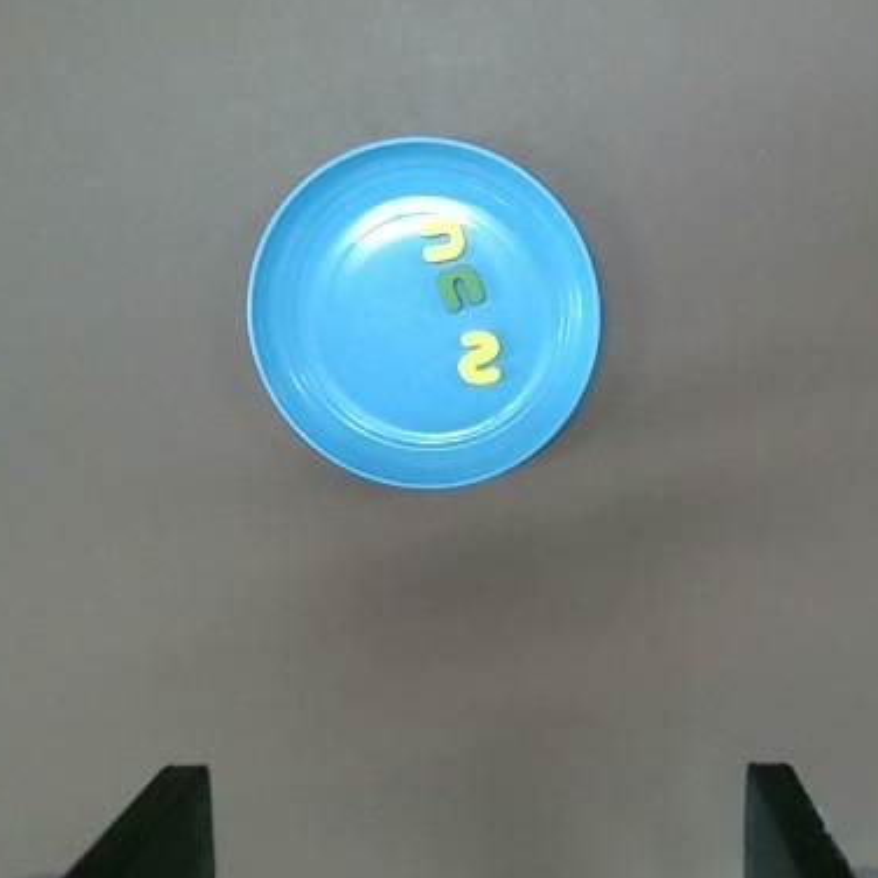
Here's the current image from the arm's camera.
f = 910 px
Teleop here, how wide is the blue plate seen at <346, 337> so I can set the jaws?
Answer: About 0.199 metres.
